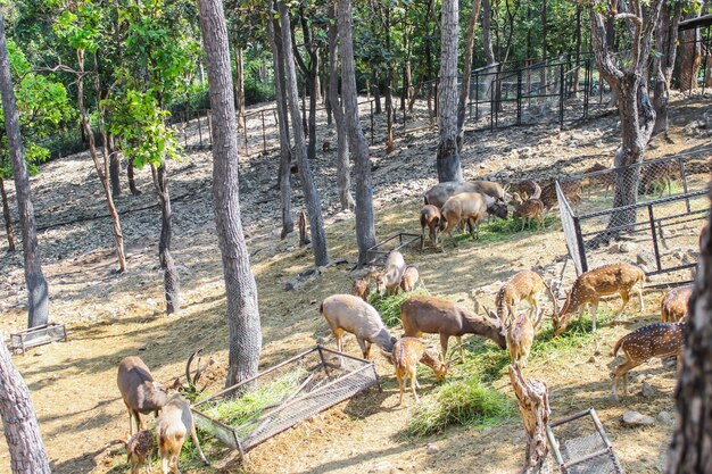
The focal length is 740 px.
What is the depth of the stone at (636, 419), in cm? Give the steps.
Endpoints: (621, 417), (654, 421)
Actual size: about 31.2 cm
Apparent size = sqrt((654 - 621)^2 + (421 - 417)^2) = 33 px
Depth = focal length * actual size / apparent size = 740 * 31.2 / 33 = 699.6 cm
